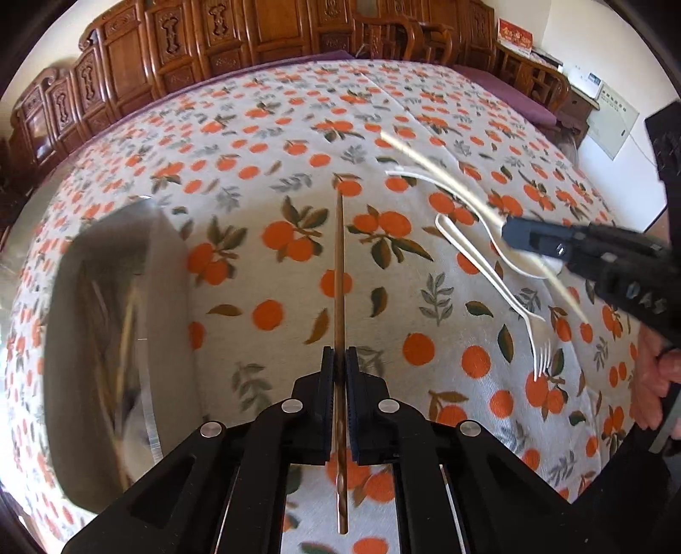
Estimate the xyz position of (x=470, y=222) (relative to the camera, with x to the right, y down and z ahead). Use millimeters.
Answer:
(111, -57, 199)

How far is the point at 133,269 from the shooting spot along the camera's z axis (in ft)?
0.570

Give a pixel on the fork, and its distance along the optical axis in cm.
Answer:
(511, 298), 15.6 cm

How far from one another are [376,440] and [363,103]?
38.5cm

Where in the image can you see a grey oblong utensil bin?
(107, 341)

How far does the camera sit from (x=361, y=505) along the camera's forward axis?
110mm

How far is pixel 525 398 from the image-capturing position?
134 millimetres

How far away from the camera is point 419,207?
0.205 metres

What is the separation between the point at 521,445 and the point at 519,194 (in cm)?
24.5

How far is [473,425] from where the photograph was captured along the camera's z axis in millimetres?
65

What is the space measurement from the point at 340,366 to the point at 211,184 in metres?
0.217

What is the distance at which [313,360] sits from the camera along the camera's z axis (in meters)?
0.149

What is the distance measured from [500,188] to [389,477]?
0.277 meters

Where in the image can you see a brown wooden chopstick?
[339,264]

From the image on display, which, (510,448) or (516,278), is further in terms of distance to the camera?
(516,278)

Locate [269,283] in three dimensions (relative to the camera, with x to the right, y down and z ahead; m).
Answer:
(-0.047, -0.004, 0.172)

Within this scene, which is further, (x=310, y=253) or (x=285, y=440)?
(x=310, y=253)

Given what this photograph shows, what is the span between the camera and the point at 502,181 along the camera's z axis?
0.756 feet

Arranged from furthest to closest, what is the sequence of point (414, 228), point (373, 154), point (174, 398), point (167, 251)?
point (373, 154)
point (414, 228)
point (167, 251)
point (174, 398)

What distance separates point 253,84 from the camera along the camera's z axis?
0.364 meters
